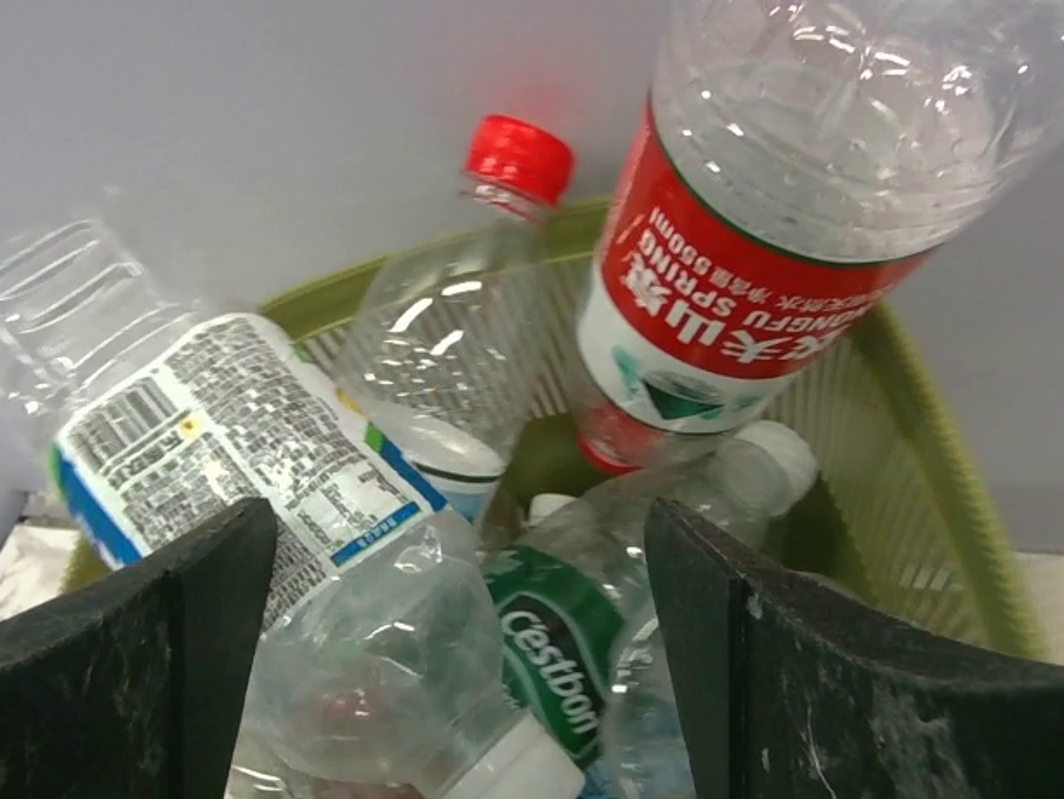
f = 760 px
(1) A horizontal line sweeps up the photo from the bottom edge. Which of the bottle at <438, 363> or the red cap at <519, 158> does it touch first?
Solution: The bottle.
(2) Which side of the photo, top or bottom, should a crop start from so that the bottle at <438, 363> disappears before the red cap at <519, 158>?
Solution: Bottom.
